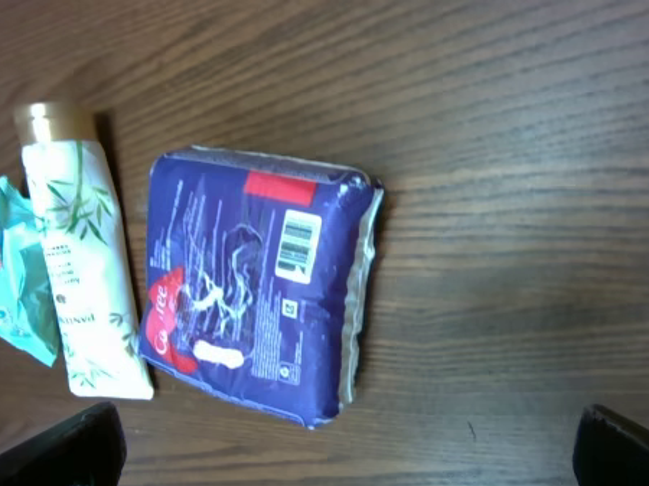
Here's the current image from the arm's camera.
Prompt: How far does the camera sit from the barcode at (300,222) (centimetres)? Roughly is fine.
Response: Roughly 23cm

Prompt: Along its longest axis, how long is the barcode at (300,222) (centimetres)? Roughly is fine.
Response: Roughly 3cm

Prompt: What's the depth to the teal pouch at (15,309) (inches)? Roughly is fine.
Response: Roughly 14in

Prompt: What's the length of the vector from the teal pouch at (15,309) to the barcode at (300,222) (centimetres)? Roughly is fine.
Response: Roughly 26cm

